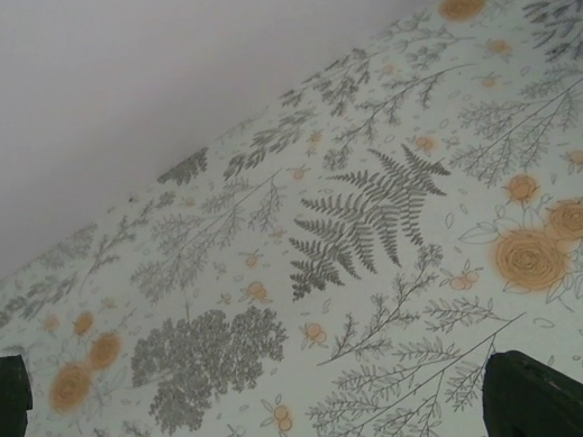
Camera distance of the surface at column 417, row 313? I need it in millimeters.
344 mm
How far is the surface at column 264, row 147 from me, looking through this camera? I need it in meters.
0.460 m
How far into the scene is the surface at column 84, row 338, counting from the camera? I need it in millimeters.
412 mm
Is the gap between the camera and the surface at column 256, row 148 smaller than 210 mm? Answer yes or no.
no
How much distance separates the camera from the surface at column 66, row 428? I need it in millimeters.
374 mm
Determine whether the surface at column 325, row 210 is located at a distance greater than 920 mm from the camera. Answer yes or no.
no
